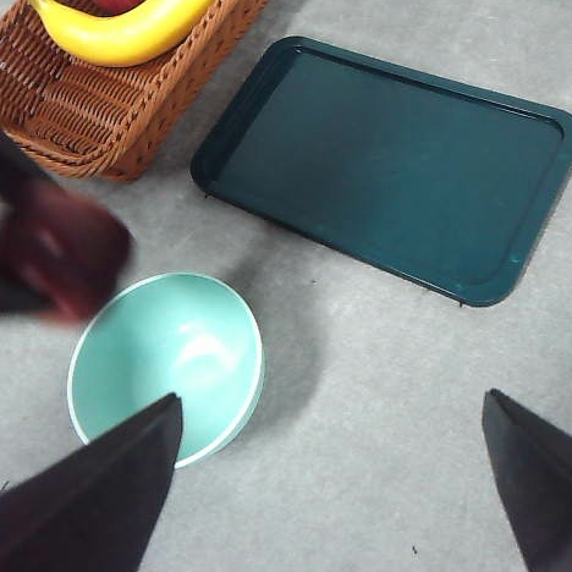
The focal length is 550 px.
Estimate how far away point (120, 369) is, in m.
0.367
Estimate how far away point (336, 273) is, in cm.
39.0
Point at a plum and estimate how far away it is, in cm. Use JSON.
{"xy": [58, 249], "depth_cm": 21.6}
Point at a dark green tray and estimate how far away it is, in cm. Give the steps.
Position in the image: (389, 164)
Endpoints: (238, 91), (548, 222)
Apparent size = sqrt((548 - 238)^2 + (222 - 91)^2) = 337 px
Physical size ≈ 27.1 cm
Depth = focal length * physical size / apparent size = 550 * 27.1 / 337 = 44.2 cm
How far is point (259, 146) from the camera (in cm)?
44.3
